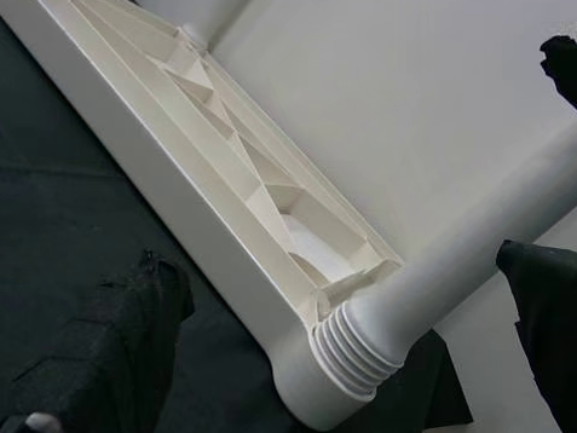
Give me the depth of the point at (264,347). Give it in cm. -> 30.3 centimeters.
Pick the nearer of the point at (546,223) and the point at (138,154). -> The point at (546,223).
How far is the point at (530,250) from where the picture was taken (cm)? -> 9.2 centimeters.
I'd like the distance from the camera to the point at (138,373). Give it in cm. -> 7.7 centimeters.
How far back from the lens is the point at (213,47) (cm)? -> 72.3 centimeters.
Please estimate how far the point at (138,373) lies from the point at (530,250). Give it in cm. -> 7.4 centimeters.
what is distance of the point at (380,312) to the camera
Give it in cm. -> 26.7 centimeters.
